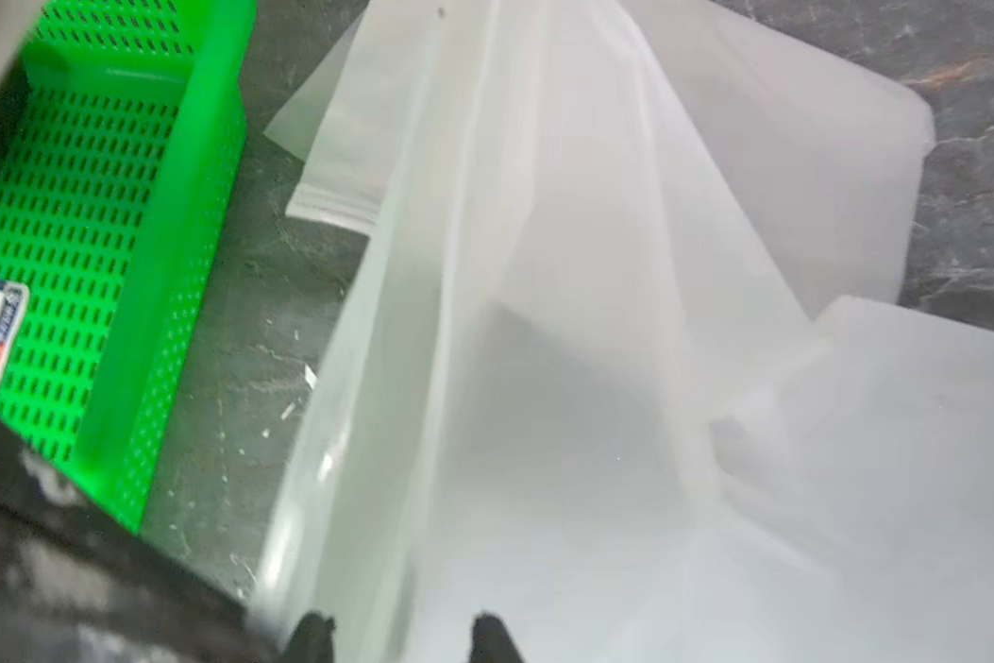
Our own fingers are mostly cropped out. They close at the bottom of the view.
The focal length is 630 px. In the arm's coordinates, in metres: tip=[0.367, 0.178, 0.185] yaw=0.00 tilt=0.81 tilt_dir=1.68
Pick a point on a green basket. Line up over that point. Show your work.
Green basket: pixel (97, 214)
Where the gripper would land: (456, 570)
Gap right in the image ≈ -0.172 m
Gap up in the image ≈ 0.145 m
Image right, in the arm's axes = (cos(yaw), sin(yaw)) = (cos(0.00), sin(0.00)) = (1.000, 0.000)
Image up, in the arm's axes = (-sin(yaw), cos(yaw)) = (0.000, 1.000)
Move = gap right × image right + gap up × image up = -0.172 × (1.000, 0.000) + 0.145 × (0.000, 1.000) = (-0.172, 0.145) m
Target = tip + move = (0.367, 0.178) + (-0.172, 0.145) = (0.195, 0.323) m
Distance to move = √((-0.172)² + 0.145²) = 0.225 m
Lined up before moving (within 0.02 m)? 0.225 ≥ 0.02, so no
